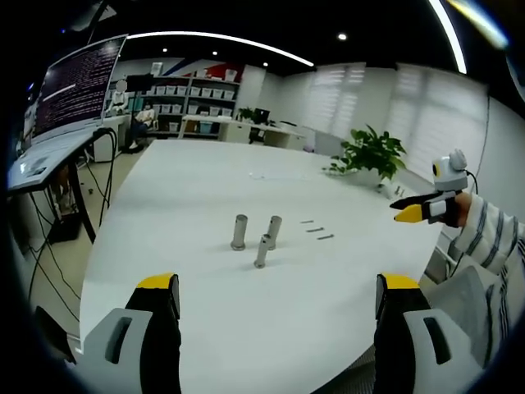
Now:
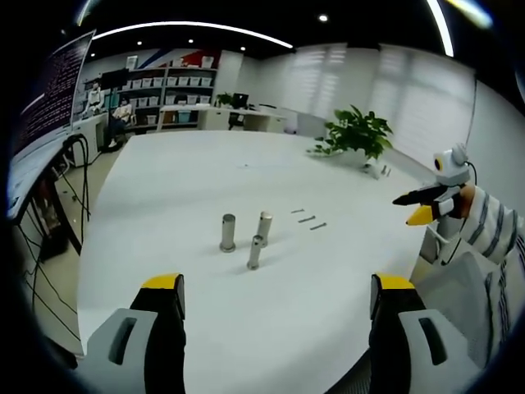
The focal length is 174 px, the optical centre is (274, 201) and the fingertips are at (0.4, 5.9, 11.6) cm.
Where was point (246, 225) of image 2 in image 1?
[257, 229]
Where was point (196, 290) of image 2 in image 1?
[201, 283]
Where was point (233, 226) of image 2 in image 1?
[245, 226]
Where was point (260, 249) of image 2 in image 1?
[267, 251]
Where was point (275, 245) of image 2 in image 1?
[282, 249]
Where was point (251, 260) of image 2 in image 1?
[258, 259]
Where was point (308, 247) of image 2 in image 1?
[315, 255]
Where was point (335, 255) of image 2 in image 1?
[339, 264]
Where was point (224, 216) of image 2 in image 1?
[237, 216]
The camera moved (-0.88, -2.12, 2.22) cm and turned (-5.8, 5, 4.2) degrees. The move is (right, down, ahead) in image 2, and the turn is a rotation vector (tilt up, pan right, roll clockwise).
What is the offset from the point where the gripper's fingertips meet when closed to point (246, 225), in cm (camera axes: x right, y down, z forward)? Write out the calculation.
Same point in image 1: (257, 229)
Lens distortion: small
With the camera's turn undone = (257, 229) rotated by (5.8, -5, -4.2) degrees = (243, 213)
Disparity in y = 213 - 225 = -12 px
Pixels from centre = 213 - 201 = 12 px
Depth = (focal length * move down - pixels from centre * move ahead) / disparity = (174 * (-2.12) - 12 * 2.22) / (-12) = (-368.88 - 26.64) / (-12) = -395.52 / (-12) = 33.0 cm
Right of the camera = (x - centre x) * depth / focal length = (246 - 274) * 33.0 / 174 = -5.3 cm
Down from the camera = (y - centre y) * depth / focal length = (225 - 201) * 33.0 / 174 = 4.6 cm
From the fingertips = (right, down, depth) - fingertips = (-5.3, 4.6, 33.0) - (0.4, 5.9, 11.6) = (-5.7, -1.3, 21.4) cm
Between the fingers? no
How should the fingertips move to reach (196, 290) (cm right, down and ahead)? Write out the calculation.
Same point in image 1: (201, 283)
Lens distortion: too large to triangulate
Depth: about 19.7 cm
Right of the camera: about -10.6 cm
Down from the camera: about 12.1 cm
From the fingertips = (right, down, depth) - fingertips = (-10.6, 12.1, 19.7) - (0.4, 5.9, 11.6) = (-11.0, 6.2, 8.1) cm
Between the fingers? no
